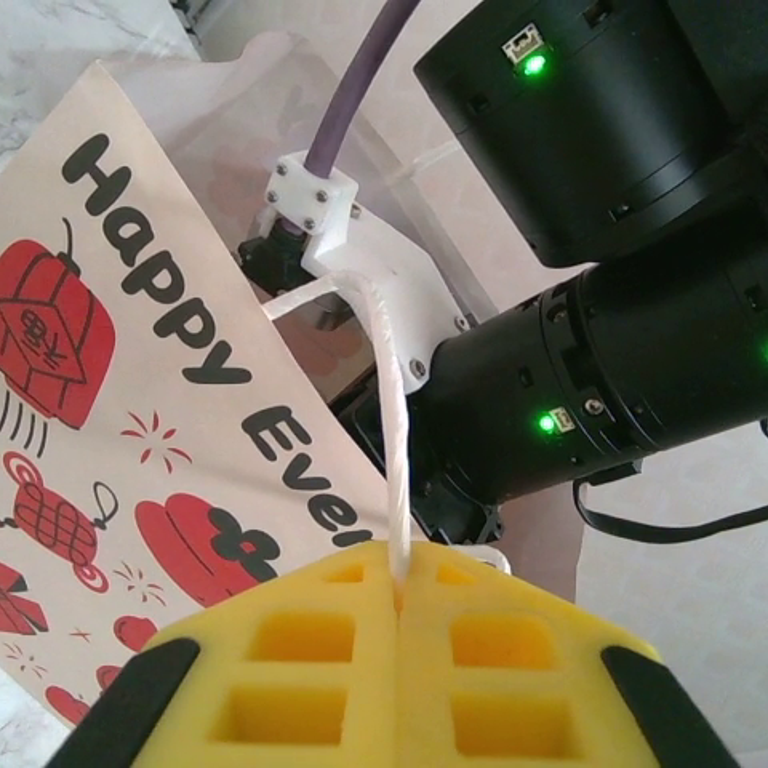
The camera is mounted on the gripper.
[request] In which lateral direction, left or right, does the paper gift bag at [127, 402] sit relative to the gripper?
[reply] My answer: left.
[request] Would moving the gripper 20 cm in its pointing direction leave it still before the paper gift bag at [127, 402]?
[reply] No
